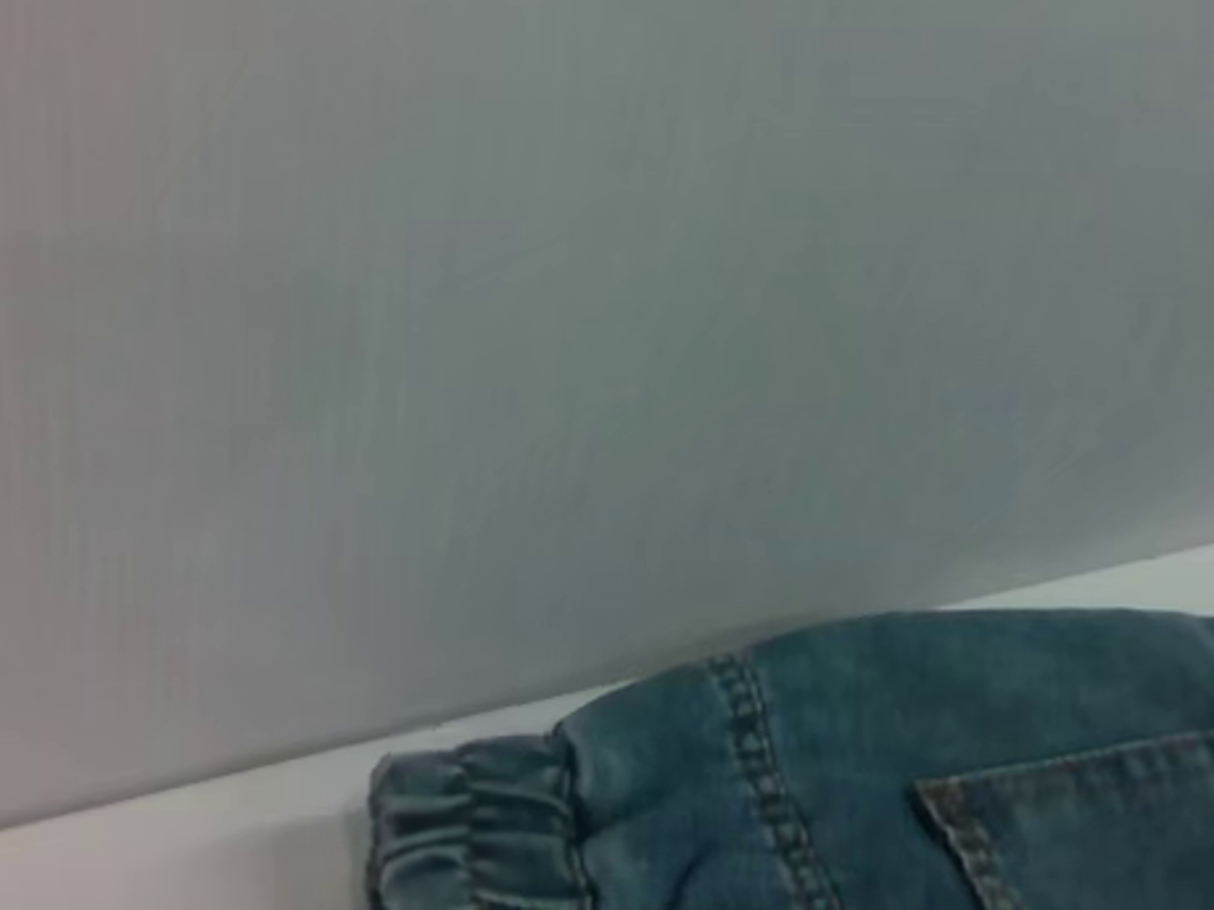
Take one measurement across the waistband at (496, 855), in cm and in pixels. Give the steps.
Real span: about 4.6 cm
Opposite edges: (368, 855), (579, 855)
Span in the image = 579 - 368 = 211 px
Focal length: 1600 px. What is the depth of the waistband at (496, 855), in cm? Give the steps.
Distance from the camera = focal length * real span / span in the image = 1600 * 4.6 / 211 = 34.9 cm
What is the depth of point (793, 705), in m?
0.388
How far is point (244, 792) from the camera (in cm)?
35.5
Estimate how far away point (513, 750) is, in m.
0.367
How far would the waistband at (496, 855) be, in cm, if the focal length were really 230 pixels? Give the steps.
Distance from the camera = focal length * real span / span in the image = 230 * 4.6 / 211 = 5.0 cm
